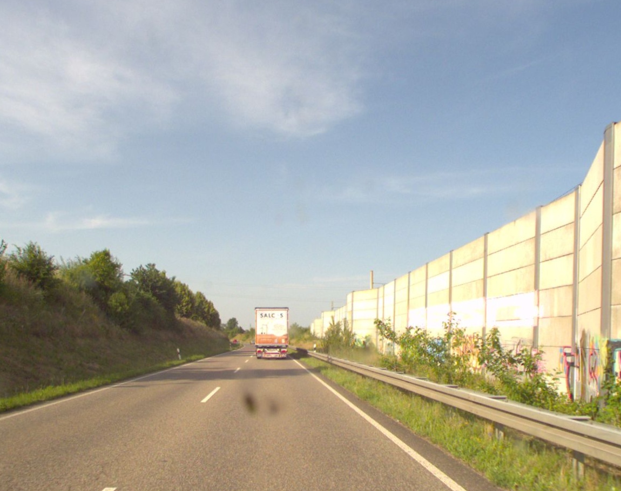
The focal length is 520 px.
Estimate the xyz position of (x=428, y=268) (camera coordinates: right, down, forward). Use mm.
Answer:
(7439, 1651, 35026)

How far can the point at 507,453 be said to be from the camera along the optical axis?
6340 mm

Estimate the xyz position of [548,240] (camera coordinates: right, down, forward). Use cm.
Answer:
(827, -3, 1960)

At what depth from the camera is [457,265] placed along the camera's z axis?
29.3 meters

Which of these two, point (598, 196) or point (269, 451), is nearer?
point (269, 451)

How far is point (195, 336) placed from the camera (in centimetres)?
7628

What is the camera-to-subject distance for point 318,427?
28.9 ft

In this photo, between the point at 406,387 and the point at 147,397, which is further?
the point at 147,397

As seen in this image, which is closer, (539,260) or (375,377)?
(375,377)

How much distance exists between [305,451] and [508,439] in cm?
301

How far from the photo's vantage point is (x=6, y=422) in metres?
9.13

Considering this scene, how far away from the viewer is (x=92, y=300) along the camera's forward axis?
1594 inches

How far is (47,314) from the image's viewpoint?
28.1 meters

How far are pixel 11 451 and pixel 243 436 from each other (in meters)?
3.35

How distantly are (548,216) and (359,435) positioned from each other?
47.7ft

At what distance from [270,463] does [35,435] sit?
4.21 meters

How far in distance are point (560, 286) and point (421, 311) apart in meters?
17.9

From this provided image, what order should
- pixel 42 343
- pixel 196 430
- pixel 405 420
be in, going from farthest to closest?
pixel 42 343
pixel 405 420
pixel 196 430

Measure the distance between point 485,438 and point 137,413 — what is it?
682 centimetres

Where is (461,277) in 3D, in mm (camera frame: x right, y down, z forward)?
(7785, 1836, 28424)

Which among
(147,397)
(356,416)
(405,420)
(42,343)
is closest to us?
(405,420)

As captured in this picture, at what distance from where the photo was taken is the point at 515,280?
21950 mm

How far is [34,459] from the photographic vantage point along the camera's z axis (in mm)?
6181
